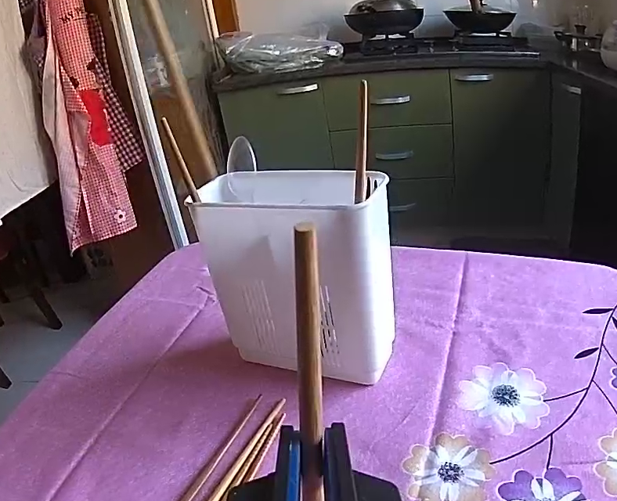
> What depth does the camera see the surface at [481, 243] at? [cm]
191.5 centimeters
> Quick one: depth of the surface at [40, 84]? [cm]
122.4 centimeters
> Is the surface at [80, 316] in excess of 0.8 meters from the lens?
yes
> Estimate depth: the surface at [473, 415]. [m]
0.328 meters
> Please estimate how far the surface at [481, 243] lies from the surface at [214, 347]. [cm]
167.7 centimeters
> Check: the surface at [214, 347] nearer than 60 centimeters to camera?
yes
